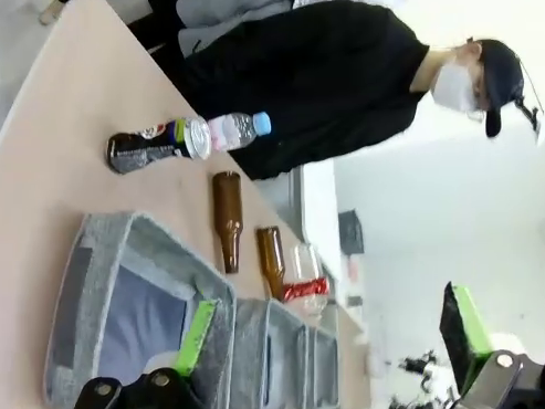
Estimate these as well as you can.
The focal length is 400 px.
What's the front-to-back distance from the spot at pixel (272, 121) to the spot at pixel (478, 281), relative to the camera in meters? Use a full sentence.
Relative to the camera, the spot at pixel (478, 281) is deeper than the spot at pixel (272, 121) by 2.44 m.
